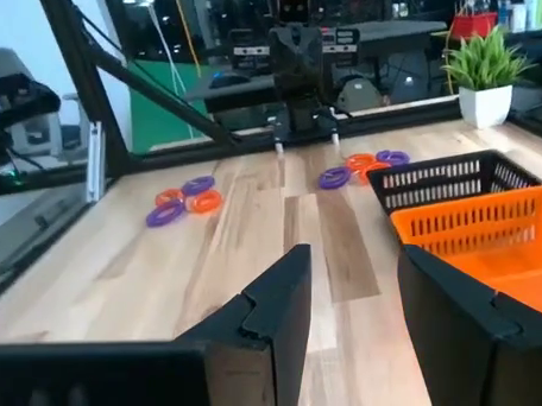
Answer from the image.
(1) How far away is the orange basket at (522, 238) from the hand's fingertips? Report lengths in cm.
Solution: My estimate: 30.5 centimetres.
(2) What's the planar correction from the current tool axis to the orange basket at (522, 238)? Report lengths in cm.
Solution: Move 17.5 centimetres to the right and 10.9 centimetres down.
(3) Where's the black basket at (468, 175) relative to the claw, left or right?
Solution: Should be right.
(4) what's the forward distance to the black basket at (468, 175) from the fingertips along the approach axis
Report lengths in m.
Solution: 0.332 metres.
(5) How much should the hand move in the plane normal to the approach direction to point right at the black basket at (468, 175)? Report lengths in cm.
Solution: The in-plane displacement from the gripper axis to the black basket at (468, 175) amounts to 15.9 centimetres to the right and 8.1 centimetres down.
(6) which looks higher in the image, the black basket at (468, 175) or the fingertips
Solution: The black basket at (468, 175) is higher in the image.
